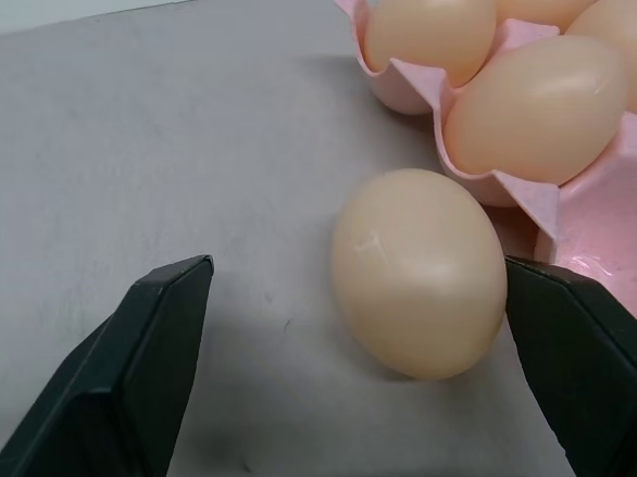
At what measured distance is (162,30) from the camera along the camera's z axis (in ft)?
0.546

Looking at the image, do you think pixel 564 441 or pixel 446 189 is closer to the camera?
pixel 564 441

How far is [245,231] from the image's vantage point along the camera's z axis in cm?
12.0

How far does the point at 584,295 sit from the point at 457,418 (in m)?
0.041

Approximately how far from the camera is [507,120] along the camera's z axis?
0.105m

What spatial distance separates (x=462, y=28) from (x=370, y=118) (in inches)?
1.64

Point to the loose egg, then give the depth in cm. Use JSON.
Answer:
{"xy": [420, 271], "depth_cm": 8.2}

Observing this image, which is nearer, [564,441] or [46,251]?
[564,441]

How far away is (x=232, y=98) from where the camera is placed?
15.0 centimetres

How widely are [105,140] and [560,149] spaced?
129 mm

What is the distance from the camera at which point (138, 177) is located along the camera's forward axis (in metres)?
0.126

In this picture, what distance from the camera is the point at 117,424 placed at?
0.060 meters

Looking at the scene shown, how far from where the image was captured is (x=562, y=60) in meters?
0.105

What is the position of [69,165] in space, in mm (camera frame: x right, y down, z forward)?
(-74, -22, 125)

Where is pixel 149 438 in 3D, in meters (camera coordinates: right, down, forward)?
(-0.026, 0.031, 0.064)

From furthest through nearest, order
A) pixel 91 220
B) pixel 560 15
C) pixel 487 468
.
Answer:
pixel 560 15
pixel 91 220
pixel 487 468

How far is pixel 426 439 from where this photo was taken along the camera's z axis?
0.306ft

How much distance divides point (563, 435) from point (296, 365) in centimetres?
5.5
